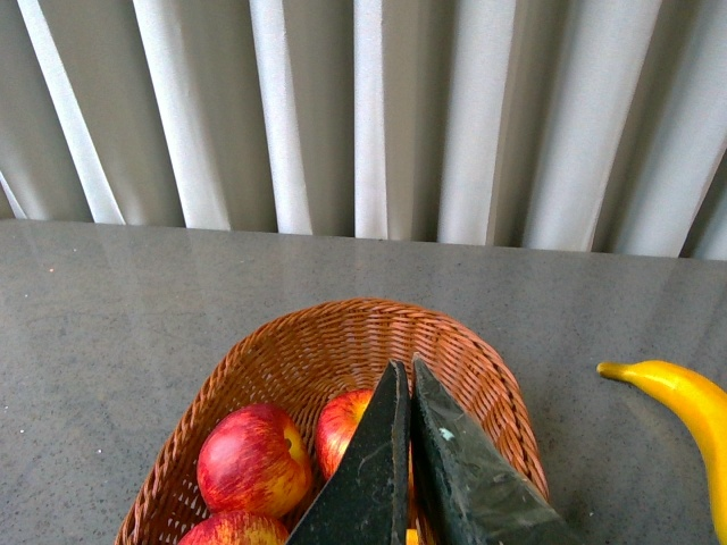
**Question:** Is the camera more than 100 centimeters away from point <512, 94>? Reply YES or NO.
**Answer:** NO

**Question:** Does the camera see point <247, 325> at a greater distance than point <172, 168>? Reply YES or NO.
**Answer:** NO

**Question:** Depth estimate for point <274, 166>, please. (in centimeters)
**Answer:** 63.3 centimeters

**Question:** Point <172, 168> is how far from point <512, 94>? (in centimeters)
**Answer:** 50.9 centimeters

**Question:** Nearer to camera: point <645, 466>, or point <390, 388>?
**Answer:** Point <390, 388>

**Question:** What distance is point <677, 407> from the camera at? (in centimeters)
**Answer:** 38.0 centimeters

